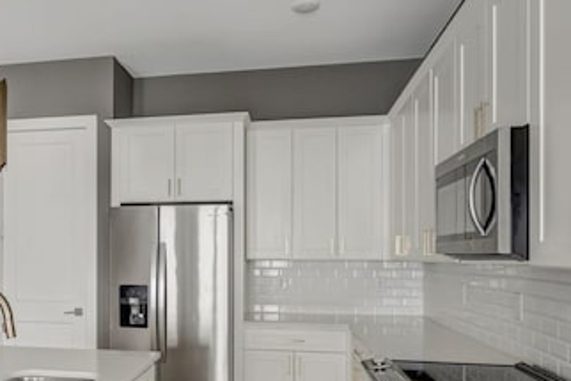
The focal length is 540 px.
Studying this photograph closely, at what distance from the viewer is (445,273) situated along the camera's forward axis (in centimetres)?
377

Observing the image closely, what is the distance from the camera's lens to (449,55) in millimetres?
2637

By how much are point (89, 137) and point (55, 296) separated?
4.01 ft

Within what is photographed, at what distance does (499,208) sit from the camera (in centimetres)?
179

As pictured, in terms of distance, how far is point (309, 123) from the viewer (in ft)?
13.8

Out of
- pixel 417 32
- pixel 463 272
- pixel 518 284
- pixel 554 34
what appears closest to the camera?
pixel 554 34

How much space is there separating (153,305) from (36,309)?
920 mm

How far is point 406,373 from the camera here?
2281 millimetres

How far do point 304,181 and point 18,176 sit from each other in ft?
7.08

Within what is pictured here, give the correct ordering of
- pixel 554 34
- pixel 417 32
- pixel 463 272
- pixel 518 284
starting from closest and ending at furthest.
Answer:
1. pixel 554 34
2. pixel 518 284
3. pixel 463 272
4. pixel 417 32

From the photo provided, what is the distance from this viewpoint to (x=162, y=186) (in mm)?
3970

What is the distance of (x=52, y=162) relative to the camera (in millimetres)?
3874

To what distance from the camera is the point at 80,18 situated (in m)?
3.44

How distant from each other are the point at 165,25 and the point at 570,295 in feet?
9.02

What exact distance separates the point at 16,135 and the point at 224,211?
1.70 metres

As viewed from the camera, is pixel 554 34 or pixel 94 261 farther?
pixel 94 261

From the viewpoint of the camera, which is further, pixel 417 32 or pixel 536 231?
pixel 417 32

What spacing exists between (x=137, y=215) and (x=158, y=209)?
0.55 ft

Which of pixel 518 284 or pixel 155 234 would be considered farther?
pixel 155 234

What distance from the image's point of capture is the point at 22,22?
3.42 metres

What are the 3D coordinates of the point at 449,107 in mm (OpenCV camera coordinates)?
(687, -347, 2628)

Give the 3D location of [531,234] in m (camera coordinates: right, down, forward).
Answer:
(0.69, 0.14, 1.74)

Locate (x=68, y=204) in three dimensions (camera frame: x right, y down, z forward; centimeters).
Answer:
(-162, 10, 384)
